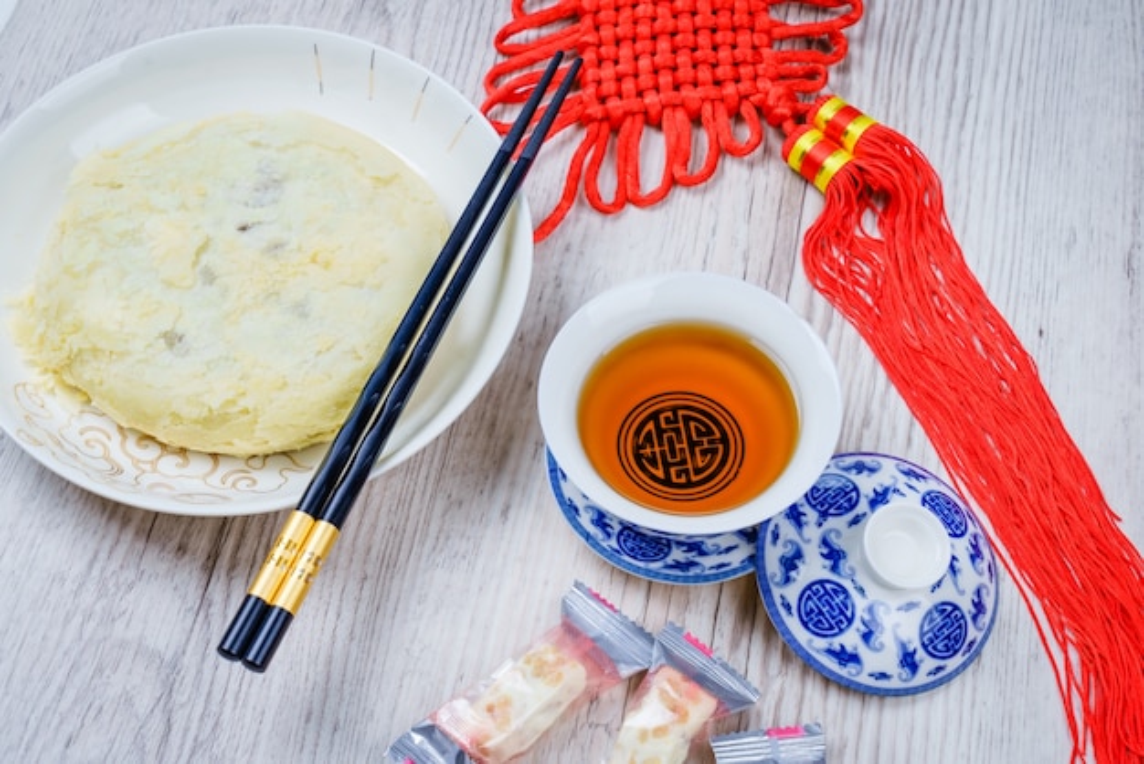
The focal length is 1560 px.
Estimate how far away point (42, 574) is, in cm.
55.6
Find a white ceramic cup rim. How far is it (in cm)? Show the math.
Pixel: (709, 309)
Edges: (541, 368), (841, 404)
Span in pixels = sqrt((841 - 541)^2 + (404 - 368)^2) = 302 px
Actual span ≈ 10.1 cm
Distance from the camera = focal length * actual span / span in pixels = 1560 * 10.1 / 302 = 52.2 cm
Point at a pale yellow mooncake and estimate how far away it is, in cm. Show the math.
Pixel: (229, 278)
Edges: (24, 348), (441, 209)
Span in pixels = sqrt((441 - 24)^2 + (348 - 209)^2) = 440 px
Actual span ≈ 15.4 cm
Distance from the camera = focal length * actual span / span in pixels = 1560 * 15.4 / 440 = 54.6 cm
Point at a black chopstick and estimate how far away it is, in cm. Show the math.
Pixel: (384, 399)
Edges: (242, 657), (571, 64)
Span in pixels = sqrt((571 - 242)^2 + (657 - 64)^2) = 678 px
Actual span ≈ 21.9 cm
Distance from the camera = focal length * actual span / span in pixels = 1560 * 21.9 / 678 = 50.4 cm
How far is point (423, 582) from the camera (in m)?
0.563
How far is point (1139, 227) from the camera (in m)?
0.620
